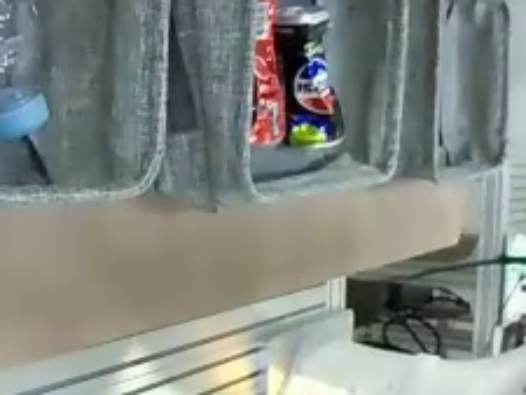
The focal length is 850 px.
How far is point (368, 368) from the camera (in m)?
1.02
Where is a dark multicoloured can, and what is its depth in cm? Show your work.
Location: (314, 111)
Endpoints: (302, 7), (316, 148)
Size in the image = √((316 - 302)² + (148 - 7)²) = 142 px
Actual size ≈ 11.7 cm
Distance = focal length · actual size / size in the image = 850 · 11.7 / 142 = 70.0 cm
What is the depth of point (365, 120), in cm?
75.8
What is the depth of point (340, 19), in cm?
75.9
